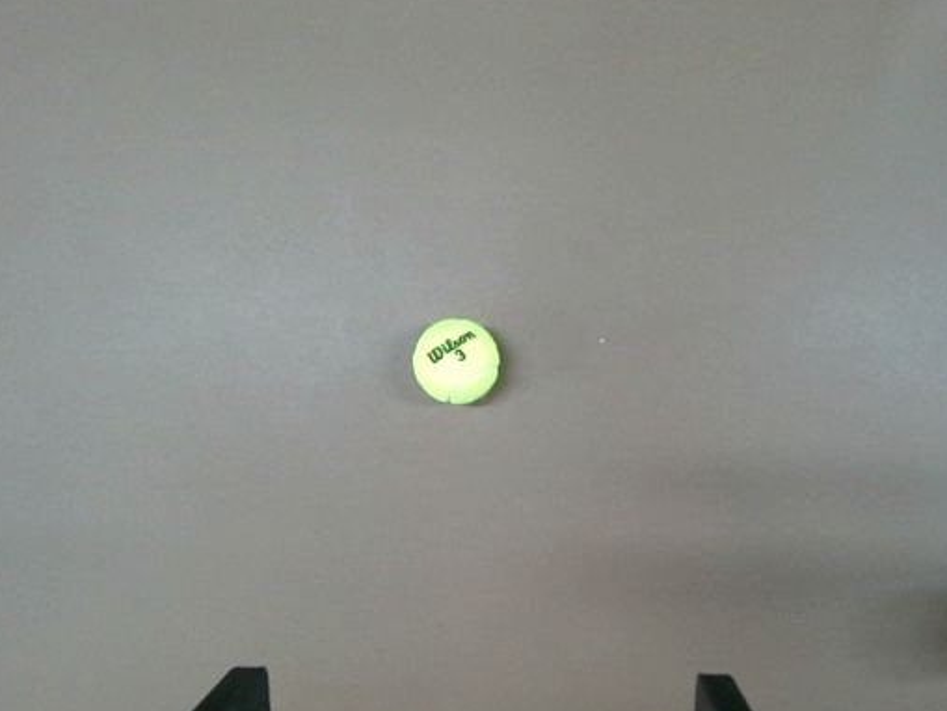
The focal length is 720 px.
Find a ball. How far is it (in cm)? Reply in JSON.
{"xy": [454, 360], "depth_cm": 55.5}
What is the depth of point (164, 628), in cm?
63.9
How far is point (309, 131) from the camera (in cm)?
60.2
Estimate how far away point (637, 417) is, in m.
0.622
